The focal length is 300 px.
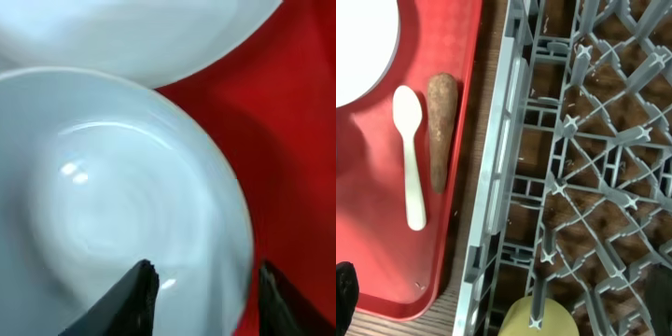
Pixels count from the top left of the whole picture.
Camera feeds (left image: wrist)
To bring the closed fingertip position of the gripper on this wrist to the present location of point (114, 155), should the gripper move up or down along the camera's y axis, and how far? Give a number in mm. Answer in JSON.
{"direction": "up", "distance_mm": 39}

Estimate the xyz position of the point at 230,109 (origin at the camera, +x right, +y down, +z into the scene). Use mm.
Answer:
(29, -27, 136)

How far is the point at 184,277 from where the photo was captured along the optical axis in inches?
5.08

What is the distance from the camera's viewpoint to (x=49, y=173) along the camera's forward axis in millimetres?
131

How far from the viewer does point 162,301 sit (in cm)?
13.2

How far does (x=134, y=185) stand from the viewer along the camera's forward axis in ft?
0.420

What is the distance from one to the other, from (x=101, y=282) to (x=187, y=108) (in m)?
0.086

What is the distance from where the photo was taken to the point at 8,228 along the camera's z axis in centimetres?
12.8

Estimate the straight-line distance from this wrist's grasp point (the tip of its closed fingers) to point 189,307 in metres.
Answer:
0.039

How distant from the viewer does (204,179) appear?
119mm

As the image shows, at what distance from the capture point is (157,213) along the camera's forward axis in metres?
0.129

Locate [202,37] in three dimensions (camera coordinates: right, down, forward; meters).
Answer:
(0.015, -0.057, 0.131)

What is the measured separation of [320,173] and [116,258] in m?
0.100

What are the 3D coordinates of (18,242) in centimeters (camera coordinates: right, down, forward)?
(-6.0, 3.0, 13.0)

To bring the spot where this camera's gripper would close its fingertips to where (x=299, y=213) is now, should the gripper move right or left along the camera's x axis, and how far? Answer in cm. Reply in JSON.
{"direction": "right", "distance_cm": 5.1}

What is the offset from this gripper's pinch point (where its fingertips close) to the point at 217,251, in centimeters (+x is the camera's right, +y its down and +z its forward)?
(0.8, -0.1, 2.4)

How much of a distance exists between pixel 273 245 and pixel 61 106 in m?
0.110

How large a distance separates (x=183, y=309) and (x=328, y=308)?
0.074 metres

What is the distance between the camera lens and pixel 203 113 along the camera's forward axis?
5.45 inches

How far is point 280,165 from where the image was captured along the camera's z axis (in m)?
0.136

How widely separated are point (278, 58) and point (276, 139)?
0.119 feet

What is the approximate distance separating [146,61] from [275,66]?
0.058 meters
